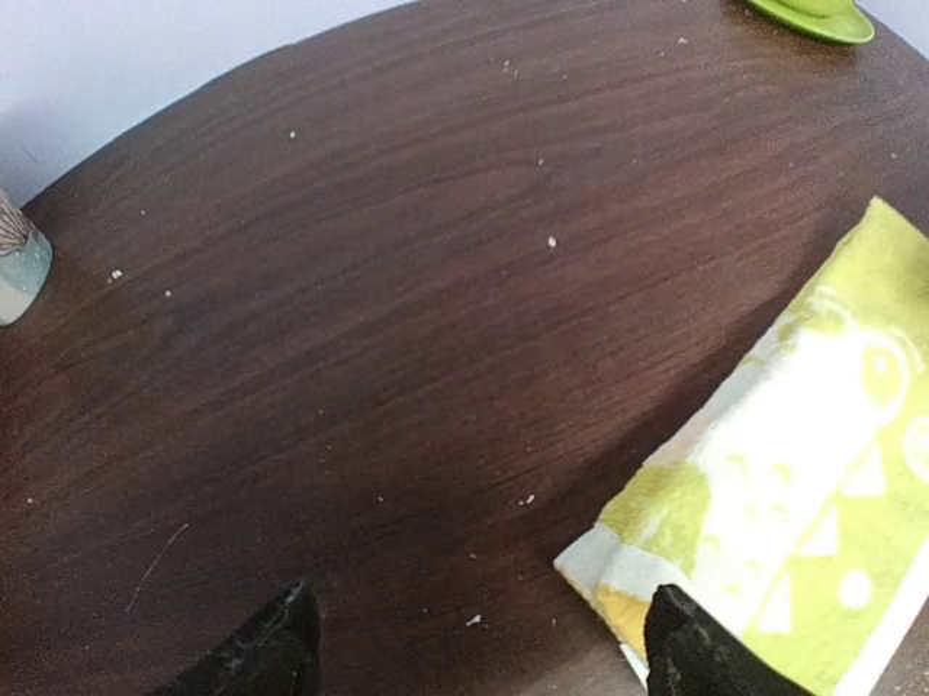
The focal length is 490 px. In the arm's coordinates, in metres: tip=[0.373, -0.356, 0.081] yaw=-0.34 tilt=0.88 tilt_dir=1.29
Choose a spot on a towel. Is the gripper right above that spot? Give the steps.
Towel: at (781, 508)
Where the gripper would land: (496, 603)
Gap right in the picture ≈ 0.102 m
Gap up in the picture ≈ 0.024 m
Picture right, in the arm's axes = (cos(yaw), sin(yaw)) = (cos(-0.34), sin(-0.34)) = (0.943, -0.333)
Picture up, in the arm's axes = (-sin(yaw), cos(yaw)) = (0.333, 0.943)
Move = gap right × picture right + gap up × picture up = 0.102 × (0.943, -0.333) + 0.024 × (0.333, 0.943) = (0.104, -0.011) m
Goal = tip + move = (0.373, -0.356) + (0.104, -0.011) = (0.477, -0.367) m
Length of the move = √(0.104² + (-0.011)²) = 0.105 m
Lined up (within 0.02 m)? 0.105 ≥ 0.02, so no
